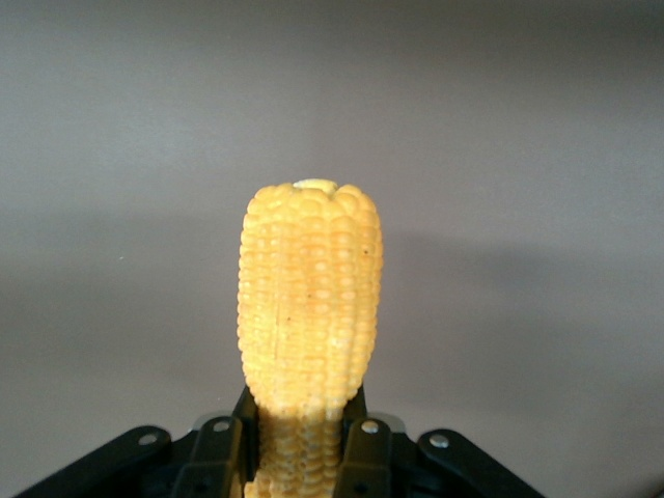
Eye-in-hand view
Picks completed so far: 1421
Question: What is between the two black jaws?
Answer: A corn cob

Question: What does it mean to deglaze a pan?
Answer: Loosening browned bits with liquid

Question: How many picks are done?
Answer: 1421 picks have been completed so far.

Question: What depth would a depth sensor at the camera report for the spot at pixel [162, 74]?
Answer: 14.5 in

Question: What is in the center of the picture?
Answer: An ear of corn

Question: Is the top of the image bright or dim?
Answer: Fairly dim

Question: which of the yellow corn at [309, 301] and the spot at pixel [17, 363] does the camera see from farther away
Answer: the spot at pixel [17, 363]

